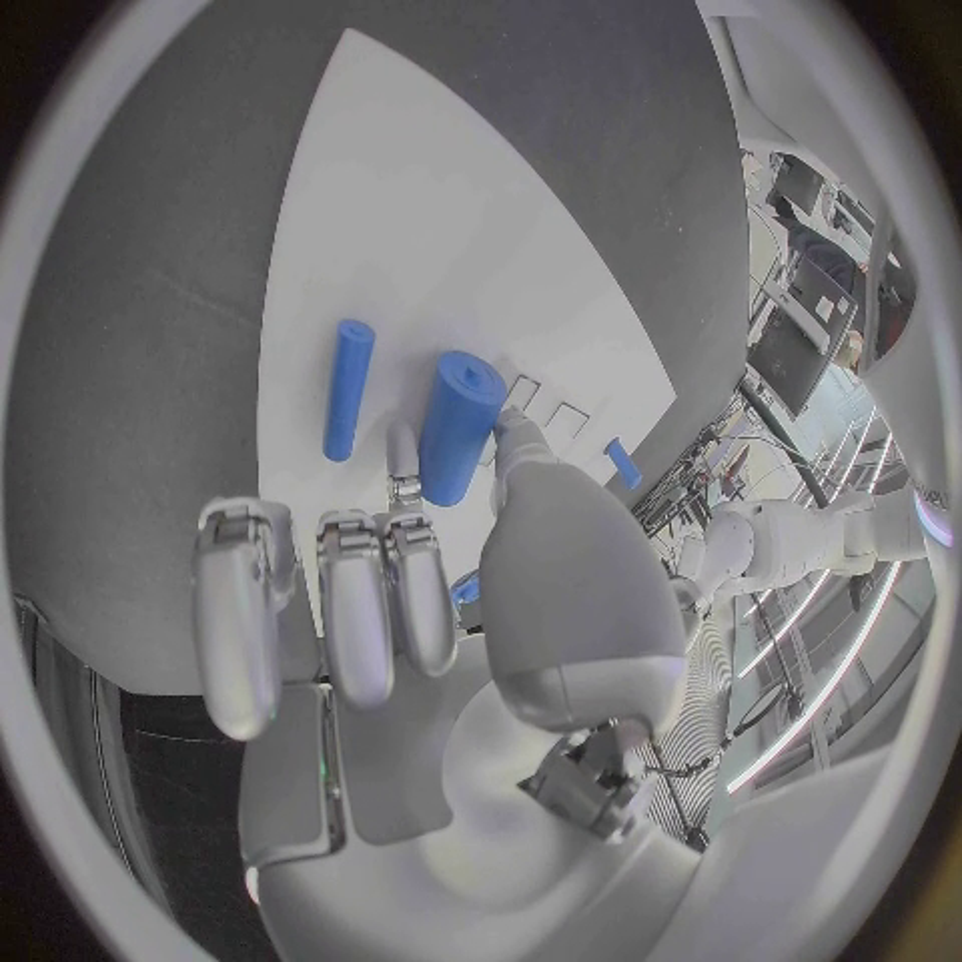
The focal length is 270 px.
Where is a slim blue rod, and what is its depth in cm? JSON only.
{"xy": [347, 387], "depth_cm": 9.5}
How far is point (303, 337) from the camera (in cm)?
8.8
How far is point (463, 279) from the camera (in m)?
0.103
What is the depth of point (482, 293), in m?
0.110
